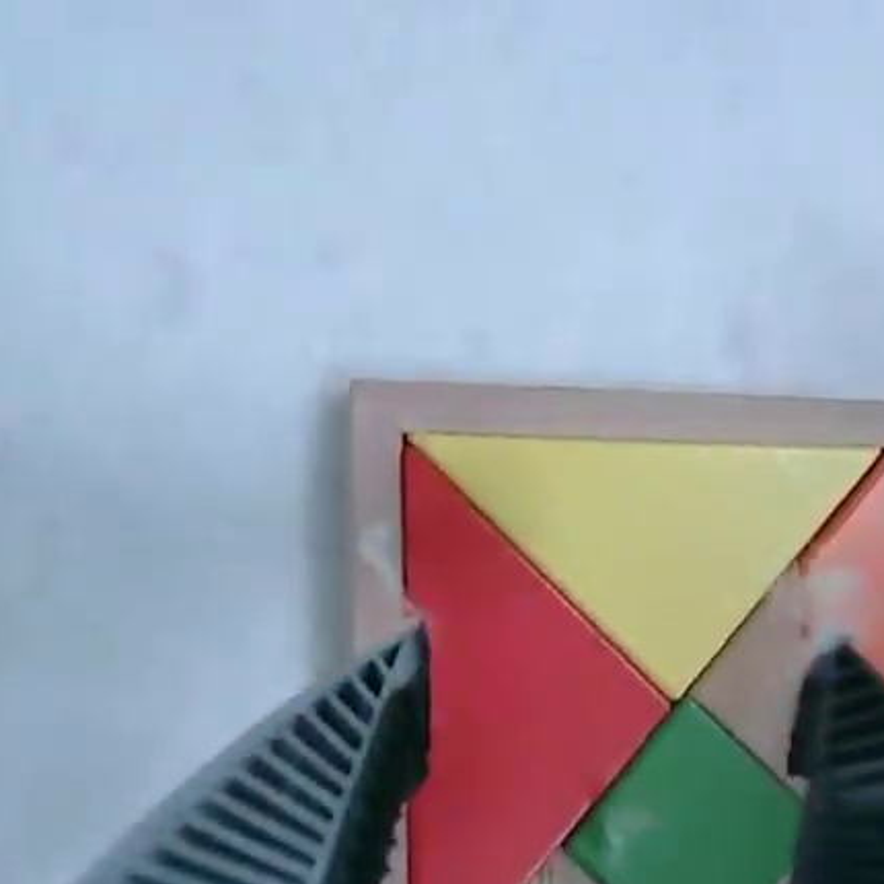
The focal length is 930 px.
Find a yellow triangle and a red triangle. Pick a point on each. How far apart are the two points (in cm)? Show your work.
Yellow triangle: pixel (646, 525), depth ≈ 16.8 cm
Red triangle: pixel (502, 702), depth ≈ 15.8 cm
Offset in the image plane ≈ 4.0 cm
Depth offset = 16.8 - 15.8 = 1.0 cm
Distance = sqrt(offset in the image plane^2 + depth offset^2) = sqrt(4.0^2 + 1.0^2) = 4.1 cm
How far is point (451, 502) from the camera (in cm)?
16.2
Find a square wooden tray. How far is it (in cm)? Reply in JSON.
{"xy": [646, 397], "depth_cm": 17.3}
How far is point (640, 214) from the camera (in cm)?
19.0
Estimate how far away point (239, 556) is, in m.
0.16
